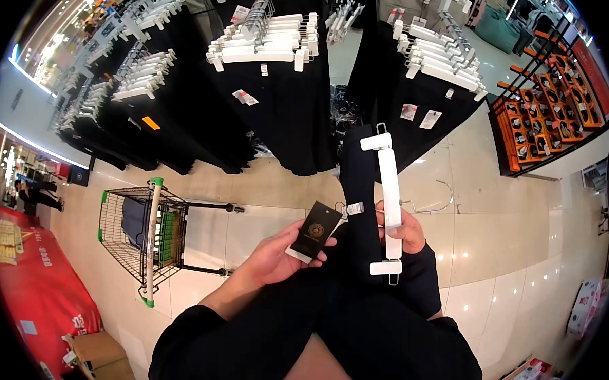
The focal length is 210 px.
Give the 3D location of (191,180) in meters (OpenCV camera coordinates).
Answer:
(-1.033, -0.082, 1.705)

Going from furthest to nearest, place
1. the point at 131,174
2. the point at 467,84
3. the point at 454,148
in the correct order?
the point at 131,174 → the point at 454,148 → the point at 467,84

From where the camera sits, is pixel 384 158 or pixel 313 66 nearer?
pixel 384 158

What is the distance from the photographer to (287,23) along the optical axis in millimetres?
486

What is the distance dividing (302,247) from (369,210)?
13.6 centimetres

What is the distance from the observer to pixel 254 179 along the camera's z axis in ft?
5.448

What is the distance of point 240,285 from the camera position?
13.81 inches

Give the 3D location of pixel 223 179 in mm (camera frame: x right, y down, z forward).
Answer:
(-683, -85, 1667)

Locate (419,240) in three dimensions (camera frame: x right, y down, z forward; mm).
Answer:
(201, 91, 320)

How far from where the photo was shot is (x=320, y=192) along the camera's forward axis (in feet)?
5.391

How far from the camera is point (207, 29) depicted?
67.7 cm

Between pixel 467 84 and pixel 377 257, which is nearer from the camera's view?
pixel 377 257

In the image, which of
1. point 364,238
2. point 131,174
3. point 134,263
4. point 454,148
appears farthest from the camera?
point 131,174

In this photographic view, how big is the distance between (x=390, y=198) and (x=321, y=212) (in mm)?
129

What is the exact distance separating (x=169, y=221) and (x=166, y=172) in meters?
1.048

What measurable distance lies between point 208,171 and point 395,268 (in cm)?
171.2

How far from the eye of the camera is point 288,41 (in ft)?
1.553

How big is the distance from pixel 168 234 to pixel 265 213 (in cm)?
81.7

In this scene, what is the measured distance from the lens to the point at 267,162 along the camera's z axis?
1631mm

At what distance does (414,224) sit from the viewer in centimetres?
33.9

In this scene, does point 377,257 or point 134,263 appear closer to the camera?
point 377,257

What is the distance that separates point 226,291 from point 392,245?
1.071 ft

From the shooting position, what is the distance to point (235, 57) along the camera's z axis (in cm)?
46.5
